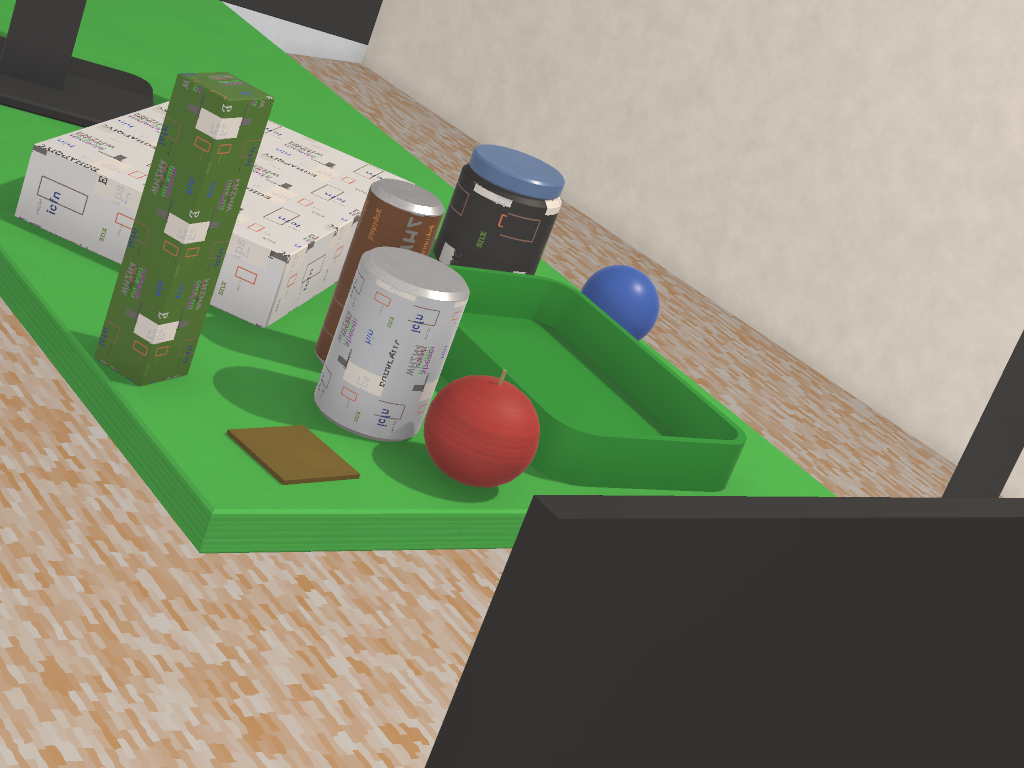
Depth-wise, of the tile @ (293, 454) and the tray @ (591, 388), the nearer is the tile.
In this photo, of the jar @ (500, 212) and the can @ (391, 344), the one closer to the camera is the can.
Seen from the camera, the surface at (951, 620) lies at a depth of 1.06 m.
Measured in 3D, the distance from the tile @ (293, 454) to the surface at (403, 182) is 0.24 m.
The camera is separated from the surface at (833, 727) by 1.05 m.
